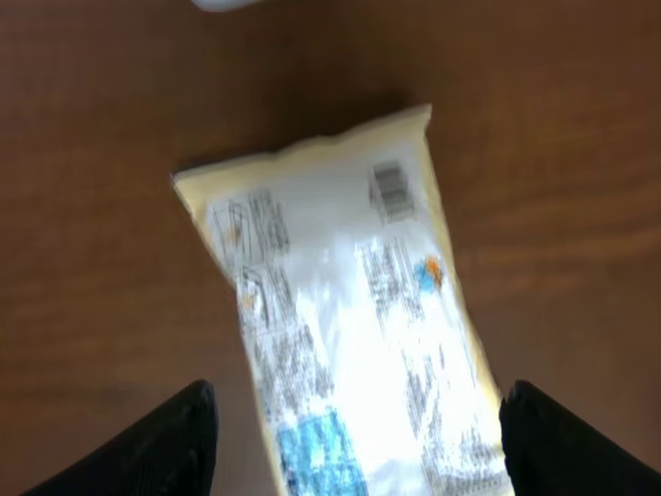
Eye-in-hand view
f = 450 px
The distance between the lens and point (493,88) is 25.6 centimetres.
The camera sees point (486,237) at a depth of 25.0 centimetres.
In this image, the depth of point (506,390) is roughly 24.5 centimetres.
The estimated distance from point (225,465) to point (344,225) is 14.3 centimetres.
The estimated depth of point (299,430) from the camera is 20.6 centimetres.
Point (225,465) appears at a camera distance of 23.8 centimetres.
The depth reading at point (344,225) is 20.9 centimetres.
